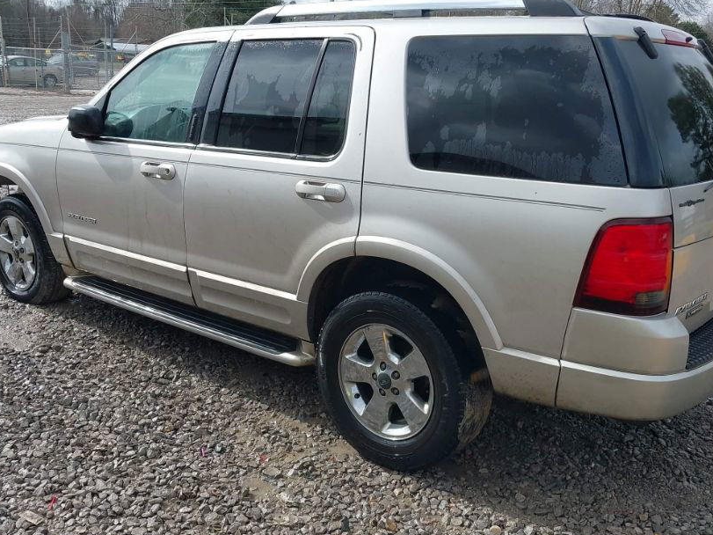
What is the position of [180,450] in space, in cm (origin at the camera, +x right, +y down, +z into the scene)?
(-85, 89, 342)

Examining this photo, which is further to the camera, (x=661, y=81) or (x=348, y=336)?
(x=348, y=336)

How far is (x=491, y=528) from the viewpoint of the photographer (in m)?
2.89

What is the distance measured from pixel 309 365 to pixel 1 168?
9.44ft

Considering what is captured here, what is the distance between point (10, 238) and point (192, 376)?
2107 millimetres

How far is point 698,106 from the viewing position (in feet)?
9.63

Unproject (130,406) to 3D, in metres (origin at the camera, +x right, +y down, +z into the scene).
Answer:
(-1.22, 0.75, 3.82)

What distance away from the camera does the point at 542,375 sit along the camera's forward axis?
9.06 feet

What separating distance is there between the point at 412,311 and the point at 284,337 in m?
1.03

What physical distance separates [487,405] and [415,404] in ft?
1.05

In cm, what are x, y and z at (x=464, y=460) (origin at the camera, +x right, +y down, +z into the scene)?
(52, 92, 335)

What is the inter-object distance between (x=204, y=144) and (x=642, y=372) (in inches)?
98.2

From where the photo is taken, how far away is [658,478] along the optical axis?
3.20 meters

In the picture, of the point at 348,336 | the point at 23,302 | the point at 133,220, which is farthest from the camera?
the point at 23,302

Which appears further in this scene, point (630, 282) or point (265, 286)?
point (265, 286)

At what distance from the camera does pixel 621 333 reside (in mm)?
2556

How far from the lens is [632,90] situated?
2578mm

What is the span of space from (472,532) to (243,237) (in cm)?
178

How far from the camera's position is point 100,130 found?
14.1 feet

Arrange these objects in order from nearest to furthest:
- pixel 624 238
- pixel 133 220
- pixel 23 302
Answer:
pixel 624 238 → pixel 133 220 → pixel 23 302

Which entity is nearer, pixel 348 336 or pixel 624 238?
pixel 624 238

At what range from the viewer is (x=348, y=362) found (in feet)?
10.8

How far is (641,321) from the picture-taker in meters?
2.54
